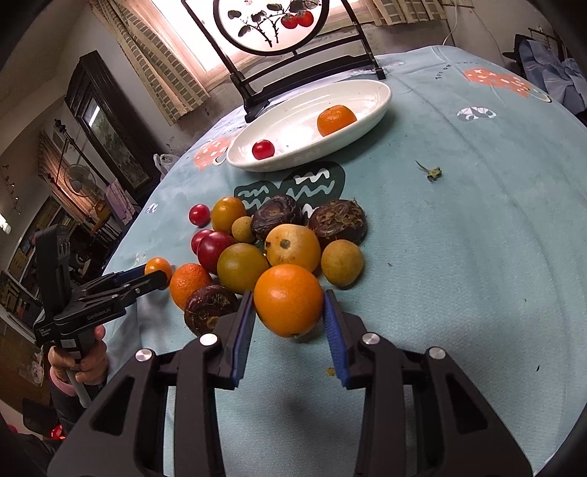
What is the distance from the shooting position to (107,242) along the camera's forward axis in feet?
9.127

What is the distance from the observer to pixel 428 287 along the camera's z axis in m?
0.109

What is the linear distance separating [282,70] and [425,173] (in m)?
1.144

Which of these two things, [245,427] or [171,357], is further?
[245,427]

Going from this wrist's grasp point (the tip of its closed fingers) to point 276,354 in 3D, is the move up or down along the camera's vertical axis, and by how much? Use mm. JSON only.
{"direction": "down", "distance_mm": 35}

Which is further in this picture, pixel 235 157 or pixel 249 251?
pixel 235 157

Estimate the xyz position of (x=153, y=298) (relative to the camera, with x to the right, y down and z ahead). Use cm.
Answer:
(-16.7, 7.2, 23.0)

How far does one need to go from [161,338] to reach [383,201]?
240mm

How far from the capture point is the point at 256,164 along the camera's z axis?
232 mm

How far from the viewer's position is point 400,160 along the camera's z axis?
182 mm

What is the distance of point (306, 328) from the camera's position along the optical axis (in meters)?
0.106

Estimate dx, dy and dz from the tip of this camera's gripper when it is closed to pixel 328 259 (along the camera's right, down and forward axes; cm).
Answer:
(2.1, -2.4, 0.3)

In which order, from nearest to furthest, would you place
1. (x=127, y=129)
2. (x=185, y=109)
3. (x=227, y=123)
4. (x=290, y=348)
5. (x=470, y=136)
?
(x=290, y=348) → (x=470, y=136) → (x=227, y=123) → (x=185, y=109) → (x=127, y=129)

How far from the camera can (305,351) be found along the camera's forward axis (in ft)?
0.398

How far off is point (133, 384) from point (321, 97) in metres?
0.441

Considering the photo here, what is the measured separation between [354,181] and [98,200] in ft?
9.808

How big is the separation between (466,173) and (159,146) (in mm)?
1880

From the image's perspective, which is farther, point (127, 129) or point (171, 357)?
point (127, 129)

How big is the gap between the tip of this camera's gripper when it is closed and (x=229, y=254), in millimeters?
61

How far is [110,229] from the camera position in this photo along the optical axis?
97.03 inches

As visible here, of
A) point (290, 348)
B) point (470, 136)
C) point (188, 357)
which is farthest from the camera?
point (470, 136)

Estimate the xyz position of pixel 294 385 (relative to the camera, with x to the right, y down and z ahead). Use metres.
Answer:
(0.002, 0.083, 0.110)

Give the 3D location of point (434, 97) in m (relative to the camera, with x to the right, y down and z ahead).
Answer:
(0.194, -0.192, 0.214)

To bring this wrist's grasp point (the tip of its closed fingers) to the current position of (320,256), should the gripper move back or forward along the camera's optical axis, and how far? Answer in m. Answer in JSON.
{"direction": "forward", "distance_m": 0.020}

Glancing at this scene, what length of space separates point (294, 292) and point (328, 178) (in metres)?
0.146

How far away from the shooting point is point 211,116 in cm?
122.2

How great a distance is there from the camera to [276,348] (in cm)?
13.1
